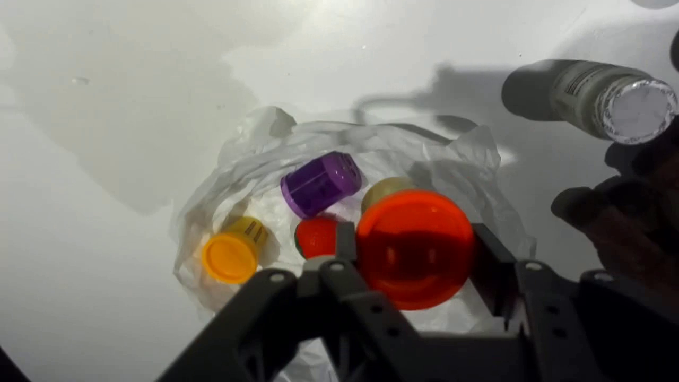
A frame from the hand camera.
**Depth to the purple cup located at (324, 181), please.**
Estimated at 0.323 meters.

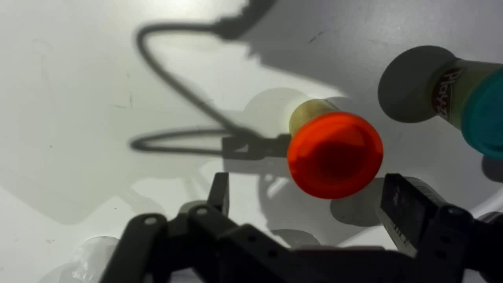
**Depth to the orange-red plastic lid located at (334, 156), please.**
Estimated at 0.150 meters.

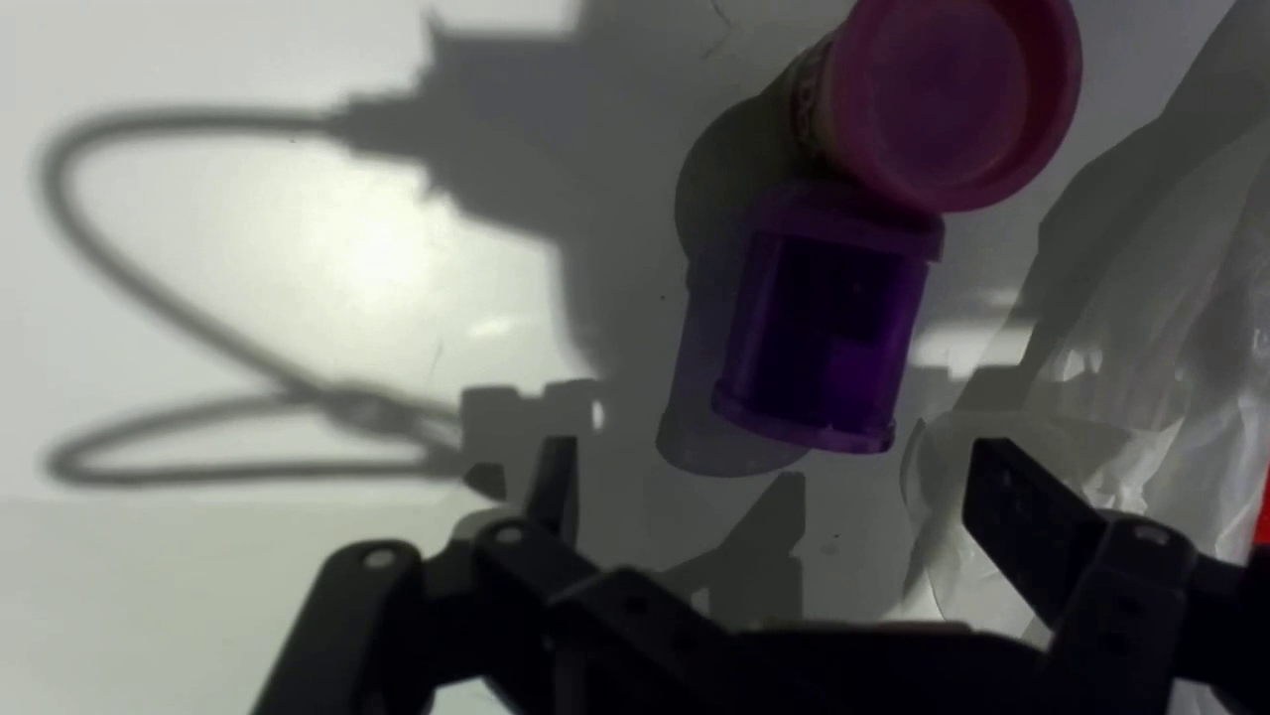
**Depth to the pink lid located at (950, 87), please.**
Estimated at 0.143 meters.

